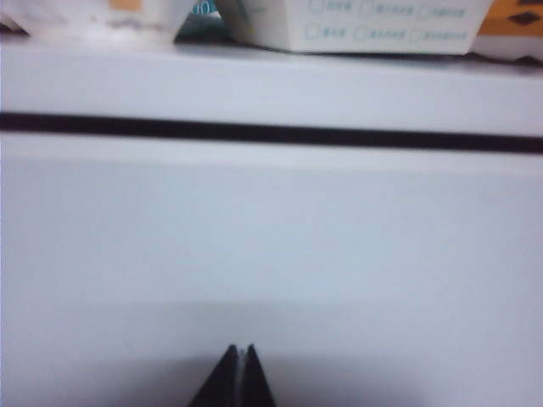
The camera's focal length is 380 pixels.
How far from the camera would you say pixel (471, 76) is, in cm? 11.6
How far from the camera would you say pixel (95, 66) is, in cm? 10.3
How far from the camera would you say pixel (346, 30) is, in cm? 18.4
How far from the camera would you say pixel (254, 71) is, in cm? 10.9
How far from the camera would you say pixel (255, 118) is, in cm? 11.2
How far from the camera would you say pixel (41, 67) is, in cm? 10.2
